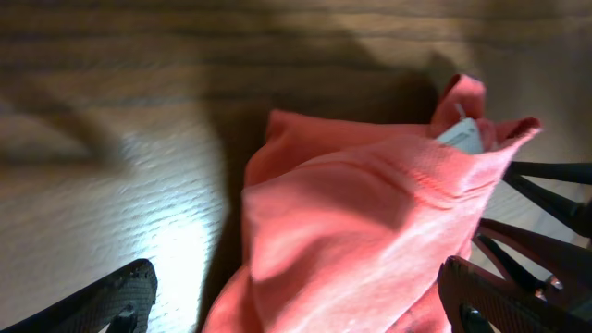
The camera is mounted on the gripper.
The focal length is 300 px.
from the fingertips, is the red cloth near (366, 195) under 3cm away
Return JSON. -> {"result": false}
